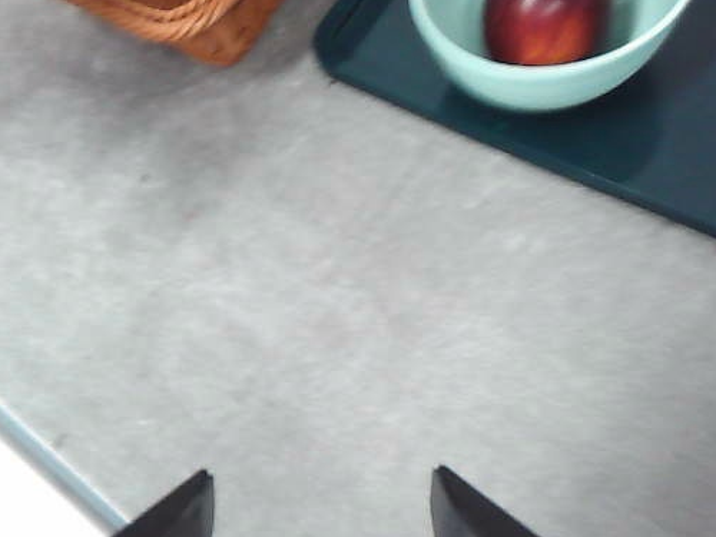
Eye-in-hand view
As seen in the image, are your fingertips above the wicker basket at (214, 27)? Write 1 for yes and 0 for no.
0
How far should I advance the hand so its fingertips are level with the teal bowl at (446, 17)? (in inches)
Approx. 9.2 inches
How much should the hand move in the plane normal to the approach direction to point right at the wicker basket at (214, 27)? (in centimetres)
Left: 5.7 centimetres, up: 10.0 centimetres
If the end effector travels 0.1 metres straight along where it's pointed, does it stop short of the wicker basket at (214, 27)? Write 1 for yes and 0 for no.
1
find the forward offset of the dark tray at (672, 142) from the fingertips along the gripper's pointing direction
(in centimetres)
Approx. 20.1 centimetres
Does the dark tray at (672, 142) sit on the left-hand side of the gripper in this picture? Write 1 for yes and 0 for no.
0
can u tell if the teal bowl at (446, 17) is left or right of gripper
Right
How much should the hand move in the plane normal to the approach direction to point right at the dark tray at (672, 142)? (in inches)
Right: 6.3 inches, up: 1.8 inches
